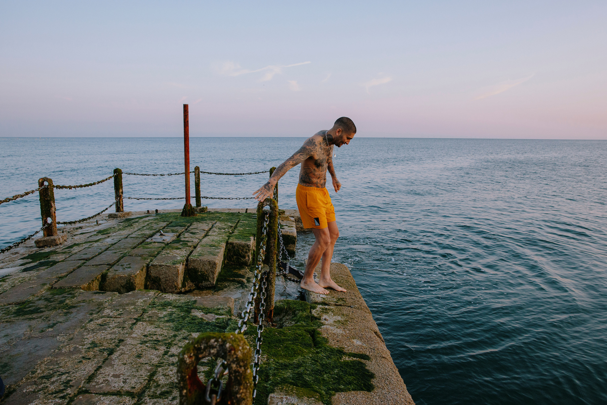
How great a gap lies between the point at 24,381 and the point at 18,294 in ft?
6.02

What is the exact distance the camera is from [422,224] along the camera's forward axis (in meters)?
12.5

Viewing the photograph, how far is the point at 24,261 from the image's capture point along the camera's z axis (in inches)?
195

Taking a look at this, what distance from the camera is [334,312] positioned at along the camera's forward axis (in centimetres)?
361

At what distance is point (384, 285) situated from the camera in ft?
22.7

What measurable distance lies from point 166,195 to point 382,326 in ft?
62.3

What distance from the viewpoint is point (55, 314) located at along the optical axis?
129 inches

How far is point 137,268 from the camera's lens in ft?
14.3

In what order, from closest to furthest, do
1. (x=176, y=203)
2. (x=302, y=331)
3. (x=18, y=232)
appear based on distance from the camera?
(x=302, y=331) < (x=18, y=232) < (x=176, y=203)

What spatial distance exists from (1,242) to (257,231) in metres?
11.6

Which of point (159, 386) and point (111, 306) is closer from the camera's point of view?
point (159, 386)

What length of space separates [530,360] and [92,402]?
526 centimetres

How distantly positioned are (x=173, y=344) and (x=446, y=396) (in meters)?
3.24

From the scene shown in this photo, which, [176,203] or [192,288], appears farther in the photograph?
[176,203]

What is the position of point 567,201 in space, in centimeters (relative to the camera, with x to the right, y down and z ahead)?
(1317, -5, 1622)

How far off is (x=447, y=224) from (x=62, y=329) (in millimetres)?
11944

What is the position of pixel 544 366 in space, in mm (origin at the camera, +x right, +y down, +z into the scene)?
(3305, 2246, 4465)

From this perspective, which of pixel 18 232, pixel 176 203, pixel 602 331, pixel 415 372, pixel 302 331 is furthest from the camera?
pixel 176 203

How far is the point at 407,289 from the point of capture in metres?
6.73

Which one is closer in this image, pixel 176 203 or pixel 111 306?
pixel 111 306

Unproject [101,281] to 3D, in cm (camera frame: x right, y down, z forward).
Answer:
(-258, 100, 415)

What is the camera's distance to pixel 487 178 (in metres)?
27.2

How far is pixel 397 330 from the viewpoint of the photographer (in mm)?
5254
